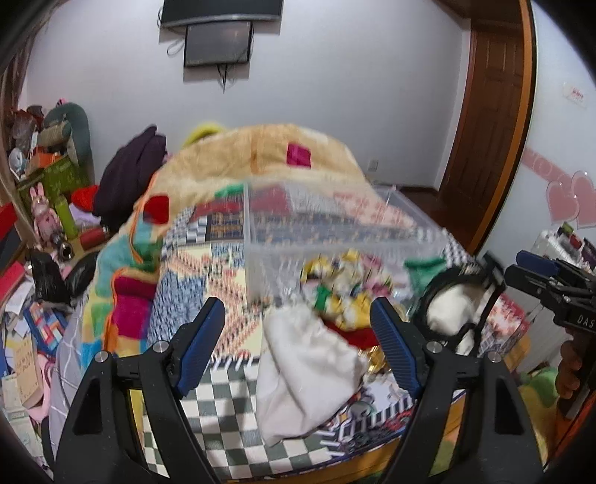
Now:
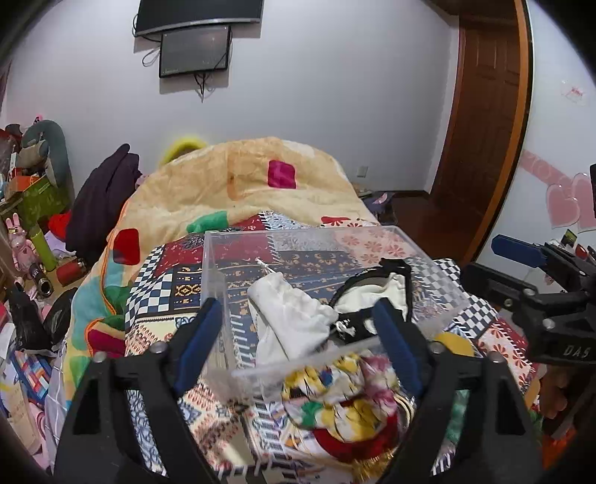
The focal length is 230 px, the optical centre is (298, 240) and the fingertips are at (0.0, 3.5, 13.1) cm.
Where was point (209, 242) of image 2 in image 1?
[243, 194]
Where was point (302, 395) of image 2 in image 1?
[316, 278]
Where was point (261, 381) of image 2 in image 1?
[286, 265]
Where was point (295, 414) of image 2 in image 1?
[309, 297]
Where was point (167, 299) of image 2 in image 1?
[204, 234]
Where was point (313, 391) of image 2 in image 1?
[325, 272]
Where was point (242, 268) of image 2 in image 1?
[267, 215]
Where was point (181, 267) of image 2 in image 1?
[214, 215]
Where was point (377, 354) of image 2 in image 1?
[373, 256]
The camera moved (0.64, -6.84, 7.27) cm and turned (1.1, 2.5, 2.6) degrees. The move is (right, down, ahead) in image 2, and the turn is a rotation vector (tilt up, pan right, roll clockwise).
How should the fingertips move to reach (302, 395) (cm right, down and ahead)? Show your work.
Same point in image 1: (316, 278)
Lens distortion: too large to triangulate
Depth by eye ≈ 13.0 cm
Right of the camera ≈ 0.3 cm
Down from the camera ≈ 10.5 cm
Offset = (right, down, depth) - fingertips = (0.3, 10.5, 13.0) - (0.0, 3.5, 13.1) = (0.3, 7.0, -0.1) cm
If I closed now, would that point be between the fingertips? no
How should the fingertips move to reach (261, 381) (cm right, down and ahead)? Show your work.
Same point in image 1: (286, 265)
Lens distortion: too large to triangulate
Depth by eye ≈ 13.4 cm
Right of the camera ≈ -2.5 cm
Down from the camera ≈ 9.6 cm
Offset = (right, down, depth) - fingertips = (-2.5, 9.6, 13.4) - (0.0, 3.5, 13.1) = (-2.5, 6.1, 0.3) cm
If I closed now, would that point be between the fingertips? no
